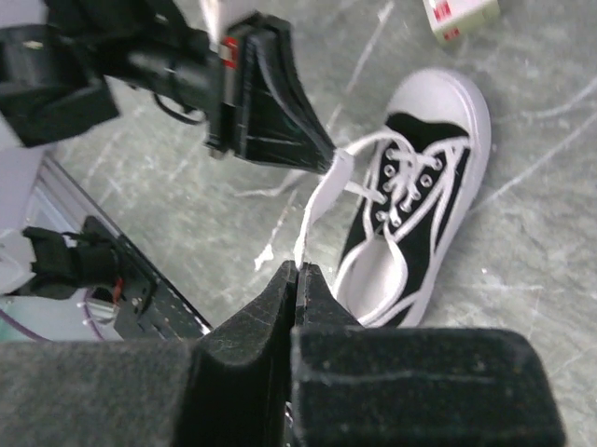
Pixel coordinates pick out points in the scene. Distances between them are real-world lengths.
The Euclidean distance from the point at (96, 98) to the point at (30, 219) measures 62.4 centimetres.
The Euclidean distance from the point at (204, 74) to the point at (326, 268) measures 23.3 centimetres.
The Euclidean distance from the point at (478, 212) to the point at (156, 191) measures 44.0 centimetres.
